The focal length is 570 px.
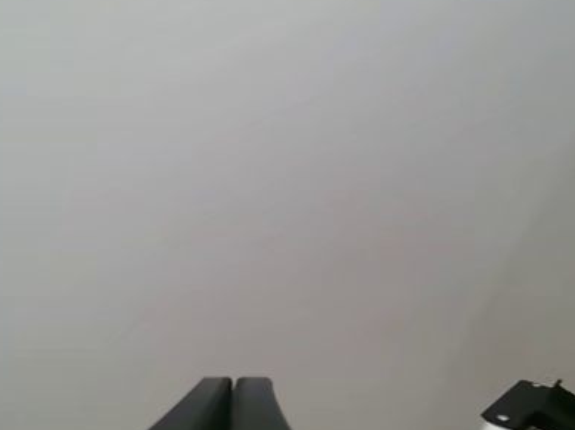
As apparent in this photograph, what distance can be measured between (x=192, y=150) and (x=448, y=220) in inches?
9.40

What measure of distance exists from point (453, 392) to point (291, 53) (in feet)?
1.197

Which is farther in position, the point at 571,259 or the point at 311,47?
the point at 571,259

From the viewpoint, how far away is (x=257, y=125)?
1.606 feet

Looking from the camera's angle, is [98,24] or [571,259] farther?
[571,259]

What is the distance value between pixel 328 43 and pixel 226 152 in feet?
0.403

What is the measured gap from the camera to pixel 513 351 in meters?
0.566

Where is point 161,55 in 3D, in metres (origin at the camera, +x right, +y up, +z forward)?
(-0.101, 0.128, 0.471)

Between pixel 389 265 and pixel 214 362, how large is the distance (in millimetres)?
188

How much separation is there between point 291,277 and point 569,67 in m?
0.308

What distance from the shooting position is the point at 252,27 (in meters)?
0.472

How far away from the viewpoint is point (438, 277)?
539 mm

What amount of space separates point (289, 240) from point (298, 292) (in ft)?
0.165

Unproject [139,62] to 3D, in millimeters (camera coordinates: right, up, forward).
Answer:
(-119, 122, 470)

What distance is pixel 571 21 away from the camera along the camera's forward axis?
0.498 meters

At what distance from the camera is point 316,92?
0.489 meters

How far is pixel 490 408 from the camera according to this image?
1.276ft

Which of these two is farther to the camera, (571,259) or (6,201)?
(571,259)

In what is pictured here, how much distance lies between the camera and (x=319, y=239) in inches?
20.39

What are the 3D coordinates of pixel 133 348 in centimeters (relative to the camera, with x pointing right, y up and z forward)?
(-14.2, -12.3, 52.2)

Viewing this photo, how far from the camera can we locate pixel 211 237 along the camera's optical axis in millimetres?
507
